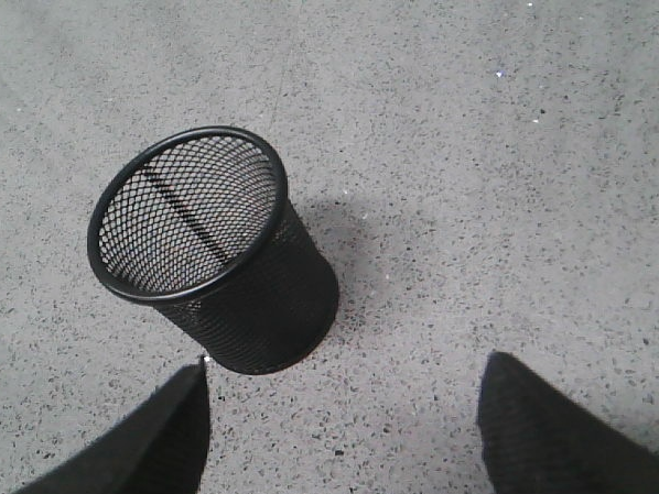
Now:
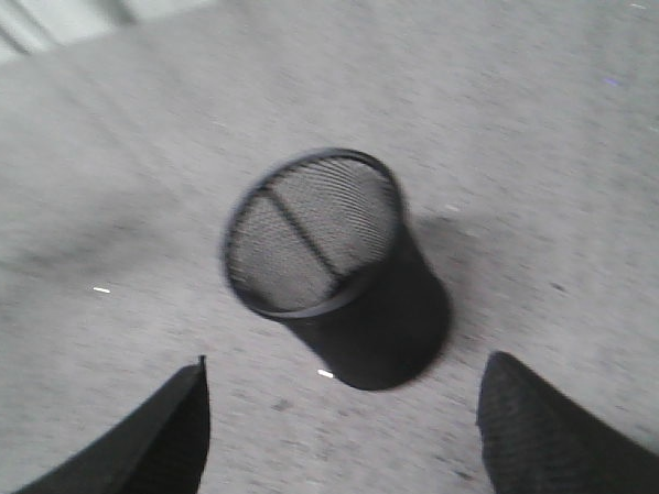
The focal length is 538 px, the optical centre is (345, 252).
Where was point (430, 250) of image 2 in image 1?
[321, 233]
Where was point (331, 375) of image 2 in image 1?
[209, 360]
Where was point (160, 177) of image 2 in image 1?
[40, 153]
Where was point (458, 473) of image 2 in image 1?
[336, 451]
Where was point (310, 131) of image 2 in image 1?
[206, 110]
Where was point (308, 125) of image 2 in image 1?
[204, 104]
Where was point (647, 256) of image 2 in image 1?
[523, 240]
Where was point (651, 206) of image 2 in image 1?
[529, 192]
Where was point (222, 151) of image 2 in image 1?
[110, 127]
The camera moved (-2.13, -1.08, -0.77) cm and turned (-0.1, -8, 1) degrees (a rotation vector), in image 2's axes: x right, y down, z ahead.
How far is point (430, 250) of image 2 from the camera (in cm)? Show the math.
Match in image 1: (321, 233)
Lens distortion: small
With the camera's turn undone = (321, 233) rotated by (0.1, 8, -1) degrees = (396, 232)
Disparity in x = 396 − 430 = -34 px
Pixels from centre = 396 − 345 = 51 px
Depth = (focal length × move right − pixels from centre × move ahead) / disparity = (538 × (-2.13) − 51 × (-0.77)) / (-34) = (-1145.94 − (-39.27)) / (-34) = -1106.67 / (-34) = 32.5 cm
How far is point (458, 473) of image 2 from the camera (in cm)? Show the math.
Match in image 1: (336, 451)
Lens distortion: small
With the camera's turn undone = (336, 451) rotated by (0.1, 8, -1) degrees = (415, 451)
Disparity in x = 415 − 458 = -43 px
Pixels from centre = 415 − 345 = 70 px
Depth = (focal length × move right − pixels from centre × move ahead) / disparity = (538 × (-2.13) − 70 × (-0.77)) / (-43) = (-1145.94 − (-53.9)) / (-43) = -1092.04 / (-43) = 25.4 cm
